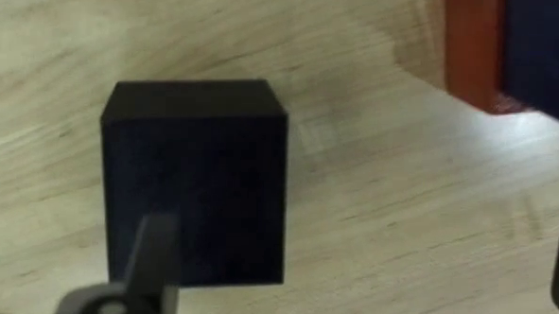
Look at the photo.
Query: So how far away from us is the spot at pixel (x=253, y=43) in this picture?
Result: 30.4 cm
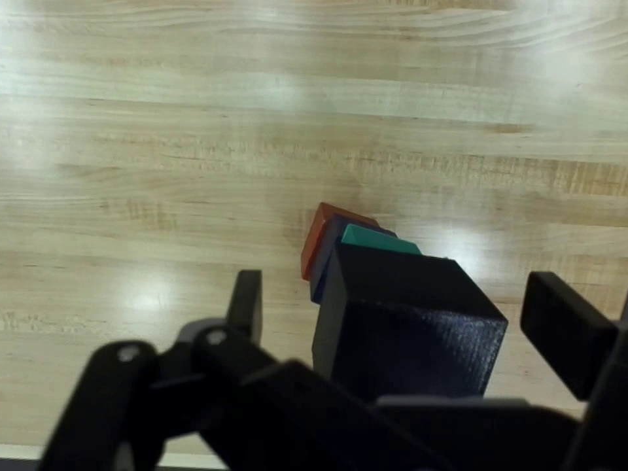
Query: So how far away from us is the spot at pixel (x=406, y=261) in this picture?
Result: 24.0 cm
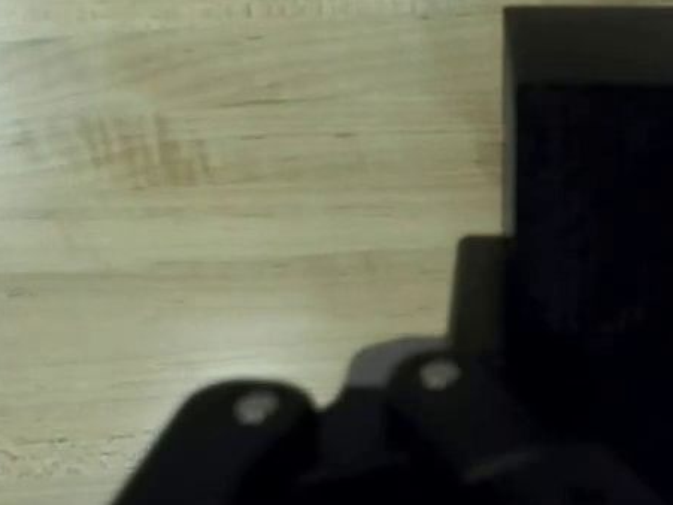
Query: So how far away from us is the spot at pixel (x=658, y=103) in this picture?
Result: 12.6 cm
